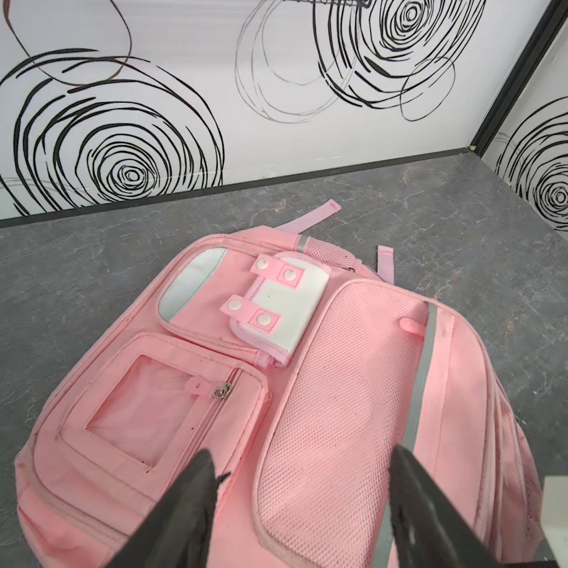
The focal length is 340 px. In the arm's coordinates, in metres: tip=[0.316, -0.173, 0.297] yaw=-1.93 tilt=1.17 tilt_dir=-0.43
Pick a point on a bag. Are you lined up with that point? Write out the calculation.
Bag: at (272, 357)
Spot straight below the gripper: (263, 524)
Error right in the picture ≈ 0.001 m
Error up in the picture ≈ 0.110 m
Picture right, in the arm's axes = (cos(yaw), sin(yaw)) = (cos(-1.93), sin(-1.93)) = (-0.352, -0.936)
Picture up, in the arm's axes = (-sin(yaw), cos(yaw)) = (0.936, -0.352)
Move = error right * picture right + error up * picture up = 0.001 * (-0.352, -0.936) + 0.110 * (0.936, -0.352) = (0.103, -0.040) m
New position = tip + move = (0.316, -0.173) + (0.103, -0.040) = (0.419, -0.213) m
Length of the move = sqrt(0.103^2 + (-0.040)^2) = 0.110 m
Lined up (within 0.02 m)? 0.110 >= 0.02, so no
